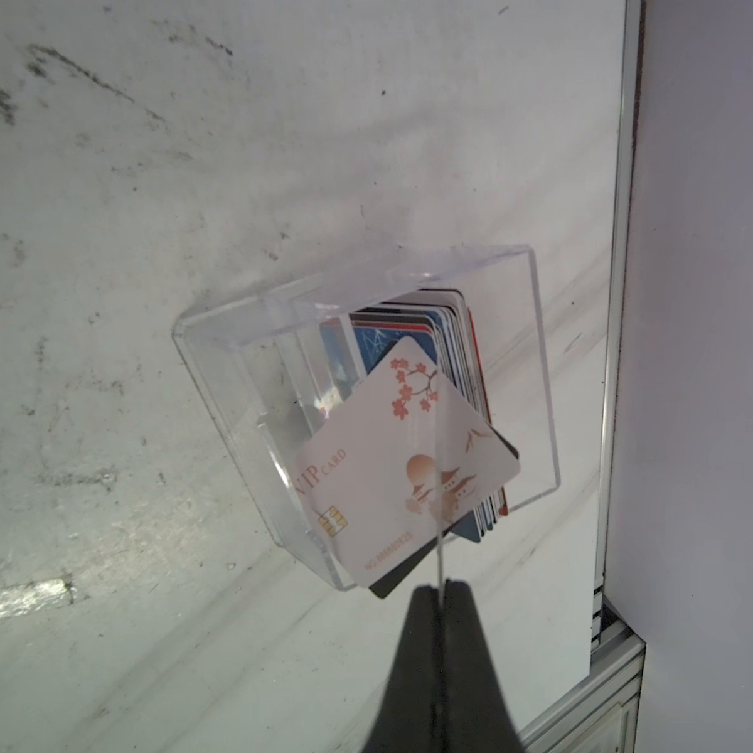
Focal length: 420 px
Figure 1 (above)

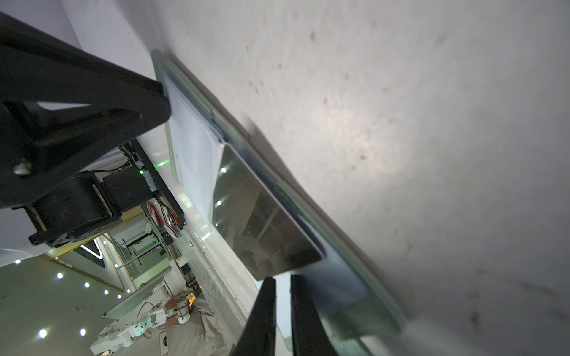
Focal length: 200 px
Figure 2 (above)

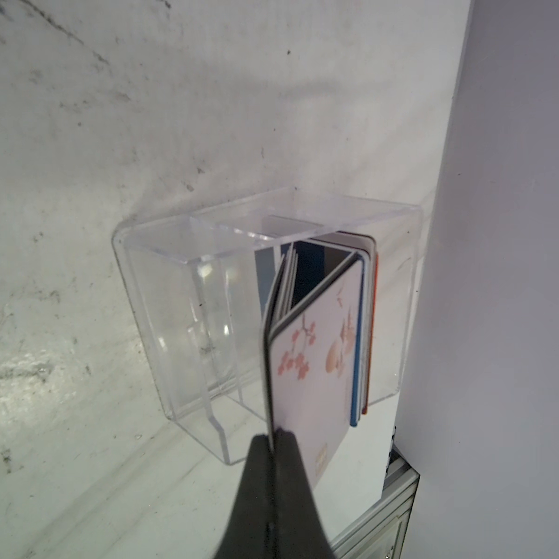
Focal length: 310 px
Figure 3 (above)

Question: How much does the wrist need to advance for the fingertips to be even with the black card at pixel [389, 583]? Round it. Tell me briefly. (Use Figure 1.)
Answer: Approximately 5 centimetres.

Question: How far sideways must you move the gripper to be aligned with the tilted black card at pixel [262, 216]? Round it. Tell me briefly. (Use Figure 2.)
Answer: 1 centimetre left, roughly.

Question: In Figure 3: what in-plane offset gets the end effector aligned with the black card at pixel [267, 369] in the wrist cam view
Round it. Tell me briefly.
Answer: Go 0 centimetres left and 3 centimetres up.

